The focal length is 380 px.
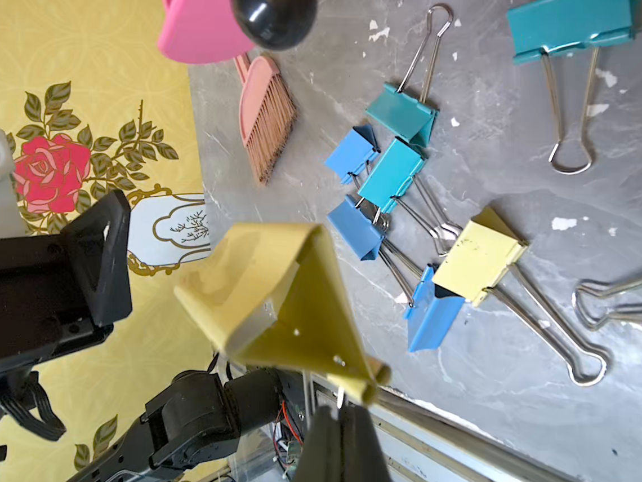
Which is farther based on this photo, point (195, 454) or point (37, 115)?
point (37, 115)

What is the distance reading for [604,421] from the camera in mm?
195

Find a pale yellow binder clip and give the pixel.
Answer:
(285,303)

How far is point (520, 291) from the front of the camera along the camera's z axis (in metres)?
0.222

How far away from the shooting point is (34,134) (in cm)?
65.0

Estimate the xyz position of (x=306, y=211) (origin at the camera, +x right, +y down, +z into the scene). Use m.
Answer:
(-0.015, -0.031, 0.412)

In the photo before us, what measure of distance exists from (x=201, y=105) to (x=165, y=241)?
261 mm

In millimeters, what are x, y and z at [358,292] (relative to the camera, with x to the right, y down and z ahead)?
(36, 43, 354)

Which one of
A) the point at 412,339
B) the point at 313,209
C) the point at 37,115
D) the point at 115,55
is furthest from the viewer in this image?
the point at 115,55

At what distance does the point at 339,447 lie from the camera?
0.082 meters

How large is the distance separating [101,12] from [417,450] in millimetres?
830

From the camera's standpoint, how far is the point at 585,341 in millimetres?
196

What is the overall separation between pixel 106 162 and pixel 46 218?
5.09 inches

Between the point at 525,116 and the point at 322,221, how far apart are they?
0.727 ft

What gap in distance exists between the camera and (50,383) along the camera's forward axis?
66.8cm

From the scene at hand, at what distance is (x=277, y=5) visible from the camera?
4.79 inches

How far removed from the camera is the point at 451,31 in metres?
0.229

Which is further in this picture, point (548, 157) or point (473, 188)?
point (473, 188)
